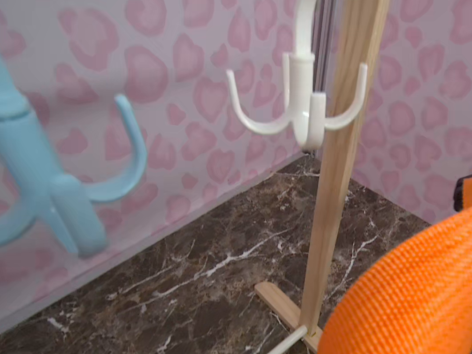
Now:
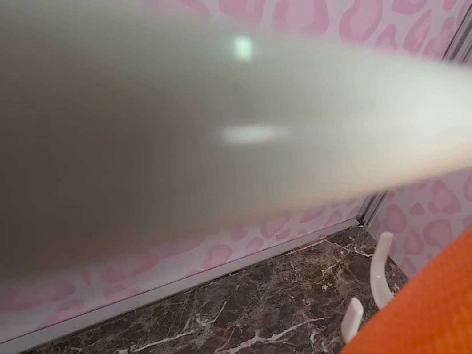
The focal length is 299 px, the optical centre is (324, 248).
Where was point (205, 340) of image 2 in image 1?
[183, 270]
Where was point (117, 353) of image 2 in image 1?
[108, 297]
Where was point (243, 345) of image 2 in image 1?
[219, 266]
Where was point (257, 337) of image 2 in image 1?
[230, 257]
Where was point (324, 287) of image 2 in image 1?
[282, 207]
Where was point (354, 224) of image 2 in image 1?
[301, 155]
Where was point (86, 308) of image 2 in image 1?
[70, 275]
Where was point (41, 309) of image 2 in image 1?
[29, 280]
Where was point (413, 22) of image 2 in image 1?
out of view
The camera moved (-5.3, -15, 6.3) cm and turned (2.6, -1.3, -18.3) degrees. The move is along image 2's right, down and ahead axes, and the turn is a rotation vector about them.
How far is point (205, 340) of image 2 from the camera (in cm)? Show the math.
Match in image 1: (183, 270)
Lens distortion: small, but non-square pixels can throw off triangulation
Depth ~ 46.1 cm
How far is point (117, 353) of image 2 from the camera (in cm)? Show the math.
Match in image 1: (108, 297)
Lens distortion: small, but non-square pixels can throw off triangulation
Depth ~ 41.1 cm
